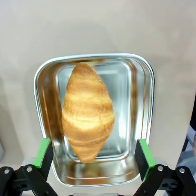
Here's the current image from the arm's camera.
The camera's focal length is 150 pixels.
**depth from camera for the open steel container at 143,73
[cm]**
16.3 cm

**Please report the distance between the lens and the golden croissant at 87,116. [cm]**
16.4 cm

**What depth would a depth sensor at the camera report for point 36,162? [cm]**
9.8 cm

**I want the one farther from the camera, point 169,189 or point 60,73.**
Point 60,73

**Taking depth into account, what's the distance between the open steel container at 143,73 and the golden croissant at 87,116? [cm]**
8.0 cm

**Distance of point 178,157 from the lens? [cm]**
26.0 cm

